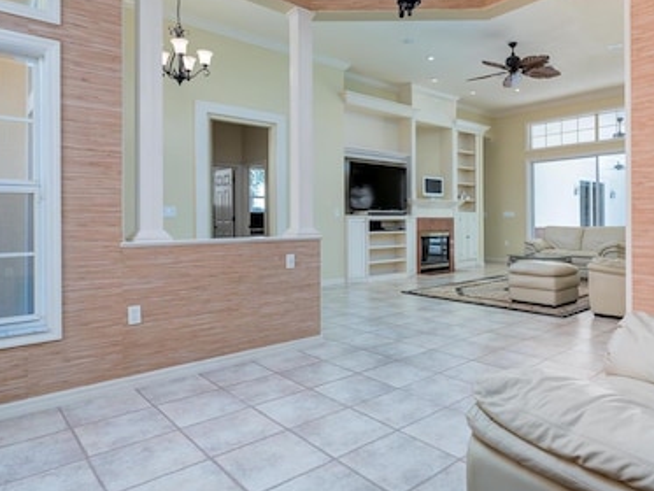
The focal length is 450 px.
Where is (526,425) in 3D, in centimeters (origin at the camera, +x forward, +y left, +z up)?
(98, -45, -40)

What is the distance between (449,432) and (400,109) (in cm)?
632

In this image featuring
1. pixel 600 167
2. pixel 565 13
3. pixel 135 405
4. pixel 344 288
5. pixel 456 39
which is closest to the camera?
pixel 135 405

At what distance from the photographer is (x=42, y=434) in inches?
99.5

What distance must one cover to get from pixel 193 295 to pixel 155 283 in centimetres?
27

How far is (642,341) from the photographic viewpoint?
5.39 ft

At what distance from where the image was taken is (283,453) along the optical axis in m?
2.15

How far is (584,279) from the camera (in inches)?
257

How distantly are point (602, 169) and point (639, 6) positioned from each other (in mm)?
6360

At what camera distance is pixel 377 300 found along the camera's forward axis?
577 cm

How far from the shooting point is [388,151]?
7.84m

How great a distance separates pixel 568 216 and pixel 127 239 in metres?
8.36

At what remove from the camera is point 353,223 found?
715 cm

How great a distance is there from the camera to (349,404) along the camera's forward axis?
2.64 meters

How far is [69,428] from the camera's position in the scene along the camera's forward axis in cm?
257

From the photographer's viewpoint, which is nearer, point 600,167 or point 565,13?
point 565,13

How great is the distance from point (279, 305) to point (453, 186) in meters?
5.86

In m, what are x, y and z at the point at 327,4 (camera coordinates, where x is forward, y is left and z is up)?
(3.86, -0.03, 2.09)

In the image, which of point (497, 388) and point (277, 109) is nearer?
point (497, 388)

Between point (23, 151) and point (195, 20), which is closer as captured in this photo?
point (23, 151)

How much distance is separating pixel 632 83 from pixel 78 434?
154 inches

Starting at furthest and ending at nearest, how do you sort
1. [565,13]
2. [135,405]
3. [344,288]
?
[344,288], [565,13], [135,405]

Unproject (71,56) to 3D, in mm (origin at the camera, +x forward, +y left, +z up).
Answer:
(2836, 1452, 1107)
